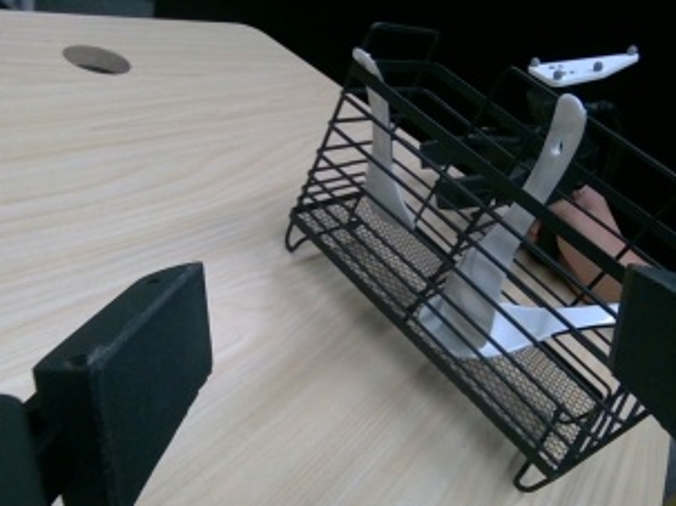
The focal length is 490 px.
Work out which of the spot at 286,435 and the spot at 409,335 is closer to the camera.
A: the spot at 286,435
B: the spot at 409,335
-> A: the spot at 286,435
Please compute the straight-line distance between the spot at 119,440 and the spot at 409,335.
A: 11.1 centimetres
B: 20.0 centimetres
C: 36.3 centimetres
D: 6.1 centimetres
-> B: 20.0 centimetres
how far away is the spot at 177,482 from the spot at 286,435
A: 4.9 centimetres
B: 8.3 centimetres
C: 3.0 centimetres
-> A: 4.9 centimetres
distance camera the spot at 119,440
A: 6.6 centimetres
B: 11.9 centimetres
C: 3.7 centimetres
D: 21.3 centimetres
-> A: 6.6 centimetres
